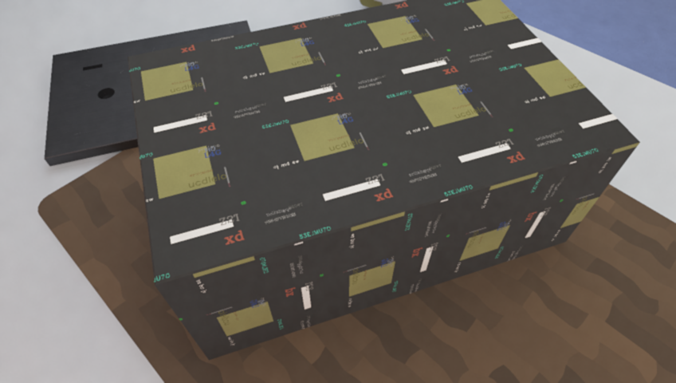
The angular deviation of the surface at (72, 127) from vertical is 90°.
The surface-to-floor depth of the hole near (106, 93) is 0.007 m.
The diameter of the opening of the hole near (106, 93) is 0.013 m.
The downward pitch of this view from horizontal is 53°.
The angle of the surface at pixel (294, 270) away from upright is 0°.
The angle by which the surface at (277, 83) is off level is 0°.
